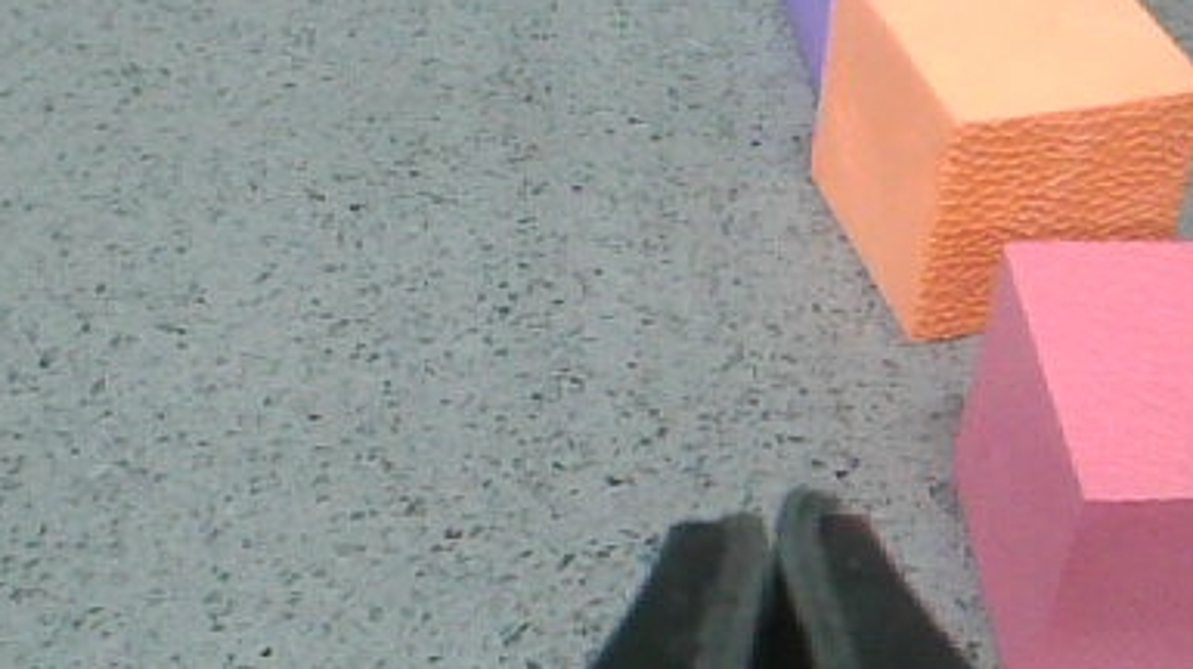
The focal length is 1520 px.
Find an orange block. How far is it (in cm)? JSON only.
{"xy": [1005, 100], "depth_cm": 29.6}
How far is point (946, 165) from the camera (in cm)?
29.8
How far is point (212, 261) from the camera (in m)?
0.332
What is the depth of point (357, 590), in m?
0.270
